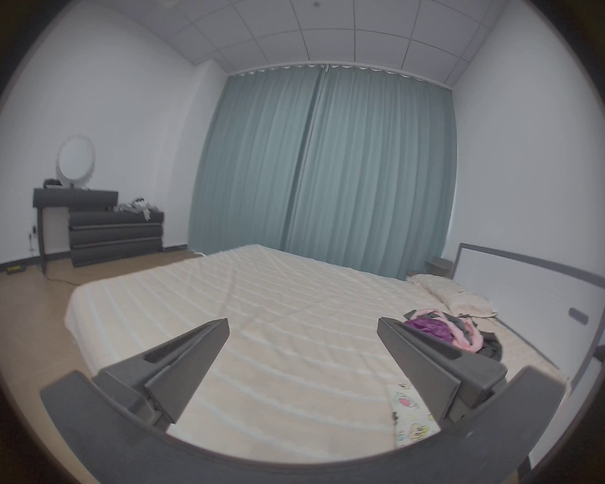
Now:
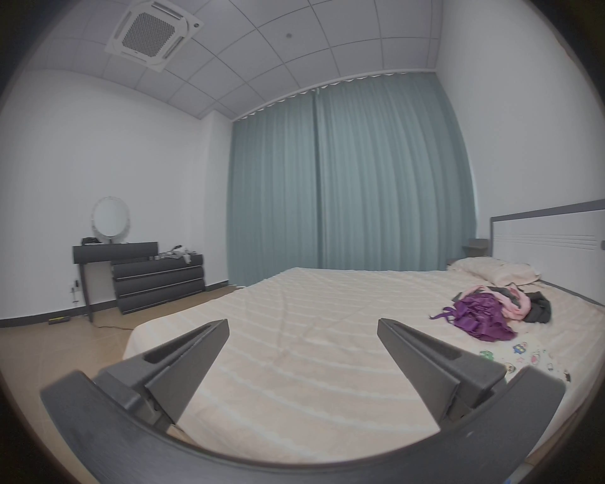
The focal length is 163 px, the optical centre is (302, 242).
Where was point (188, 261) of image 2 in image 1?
[147, 217]
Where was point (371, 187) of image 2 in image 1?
[352, 180]
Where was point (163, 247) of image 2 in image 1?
[123, 198]
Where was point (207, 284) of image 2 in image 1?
[165, 244]
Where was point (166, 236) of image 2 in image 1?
[129, 187]
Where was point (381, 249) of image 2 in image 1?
[346, 244]
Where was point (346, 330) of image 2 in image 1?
[287, 328]
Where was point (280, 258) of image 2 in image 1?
[244, 231]
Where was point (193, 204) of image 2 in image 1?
[164, 156]
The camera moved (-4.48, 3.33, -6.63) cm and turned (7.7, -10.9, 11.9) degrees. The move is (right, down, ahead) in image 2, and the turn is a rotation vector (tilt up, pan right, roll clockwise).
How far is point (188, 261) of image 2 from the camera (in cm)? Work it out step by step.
Match in image 1: (147, 217)
Lens distortion: too large to triangulate
Depth by eye ≈ 188.2 cm
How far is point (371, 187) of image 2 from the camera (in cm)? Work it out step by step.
Match in image 1: (352, 180)
Lens distortion: too large to triangulate
Depth by eye ≈ 161.9 cm
